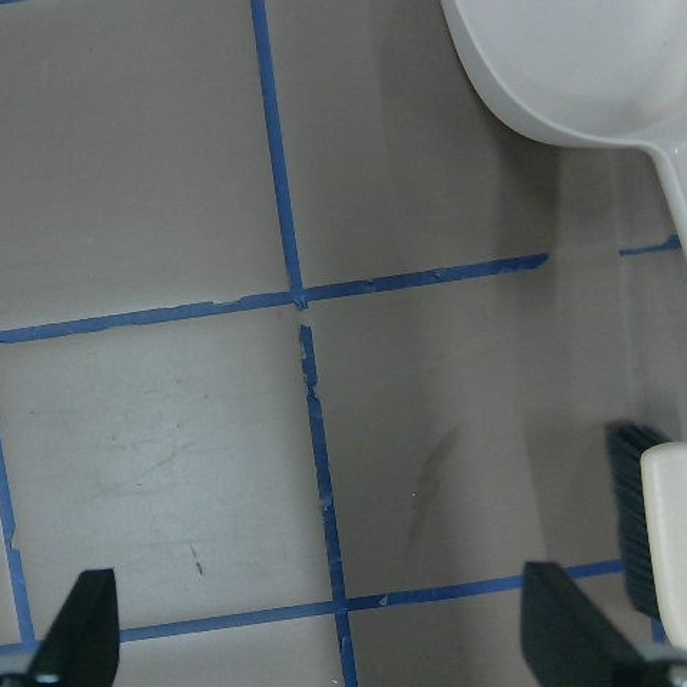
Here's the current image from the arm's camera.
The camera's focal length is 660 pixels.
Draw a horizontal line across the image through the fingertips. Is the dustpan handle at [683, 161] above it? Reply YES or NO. YES.
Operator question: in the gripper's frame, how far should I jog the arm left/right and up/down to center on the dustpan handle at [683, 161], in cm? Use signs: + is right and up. +24.7, +14.3
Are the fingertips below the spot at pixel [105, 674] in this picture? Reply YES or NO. NO.
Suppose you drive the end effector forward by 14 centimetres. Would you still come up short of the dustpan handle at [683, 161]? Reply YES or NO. YES.
